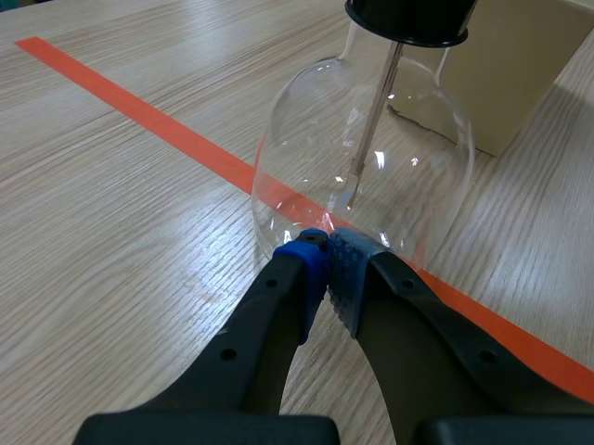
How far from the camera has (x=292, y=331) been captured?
99 mm

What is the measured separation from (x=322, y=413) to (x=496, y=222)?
0.523 ft

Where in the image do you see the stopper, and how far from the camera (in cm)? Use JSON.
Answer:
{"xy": [408, 20], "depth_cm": 10.2}

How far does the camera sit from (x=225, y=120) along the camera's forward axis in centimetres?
26.2

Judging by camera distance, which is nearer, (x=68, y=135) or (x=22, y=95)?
(x=68, y=135)

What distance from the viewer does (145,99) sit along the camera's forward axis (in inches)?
10.54

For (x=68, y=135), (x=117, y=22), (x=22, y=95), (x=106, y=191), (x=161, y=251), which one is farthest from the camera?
(x=117, y=22)

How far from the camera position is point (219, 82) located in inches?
11.49

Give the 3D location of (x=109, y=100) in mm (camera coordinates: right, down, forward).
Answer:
(-139, -95, 263)

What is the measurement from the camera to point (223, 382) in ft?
0.199

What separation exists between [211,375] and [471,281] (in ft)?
0.565

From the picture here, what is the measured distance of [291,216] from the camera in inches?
8.10

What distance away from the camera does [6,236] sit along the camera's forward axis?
18.4cm

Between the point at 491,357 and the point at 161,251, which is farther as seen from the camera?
the point at 161,251

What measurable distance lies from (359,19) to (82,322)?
0.537 feet

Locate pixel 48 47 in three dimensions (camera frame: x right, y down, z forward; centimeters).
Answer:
(-21.0, -15.3, 30.1)

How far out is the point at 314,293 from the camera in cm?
11.4

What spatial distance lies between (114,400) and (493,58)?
281 mm
